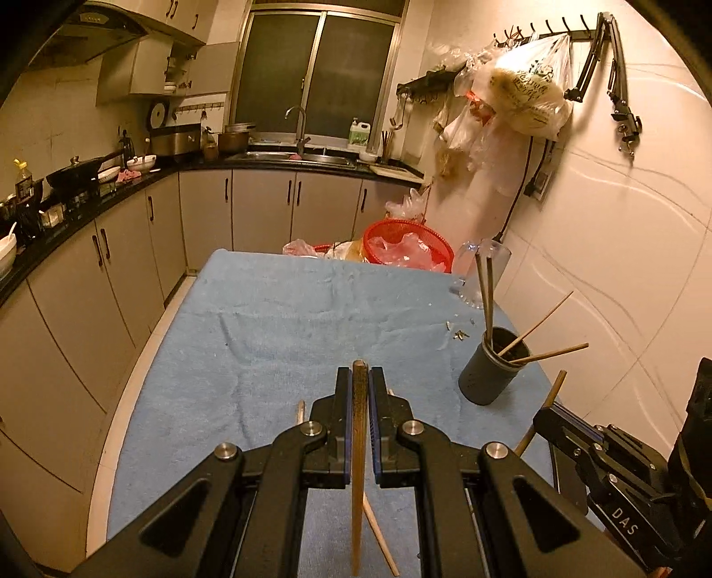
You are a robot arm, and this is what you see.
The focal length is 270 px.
With the surface at 228,347 set to zero depth, the surface at 189,224 sits at 40.9 in.
The range from the camera to the surface at 266,316 is 17.5 in.
Comparing the surface at 360,188 with the surface at 420,258, the nearer to the camera is the surface at 420,258.
